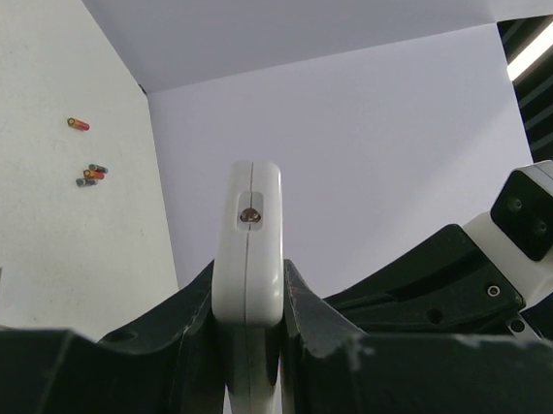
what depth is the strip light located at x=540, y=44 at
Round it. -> 91 inches.
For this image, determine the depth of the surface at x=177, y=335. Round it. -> 3 inches.
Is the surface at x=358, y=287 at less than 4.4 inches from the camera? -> No.
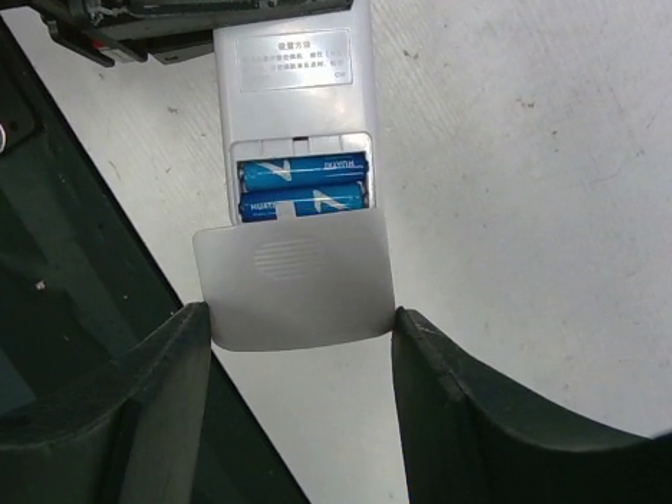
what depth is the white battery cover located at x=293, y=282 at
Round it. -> 6 inches.
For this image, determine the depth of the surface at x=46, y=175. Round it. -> 15 inches.
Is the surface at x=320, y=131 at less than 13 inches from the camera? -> Yes.
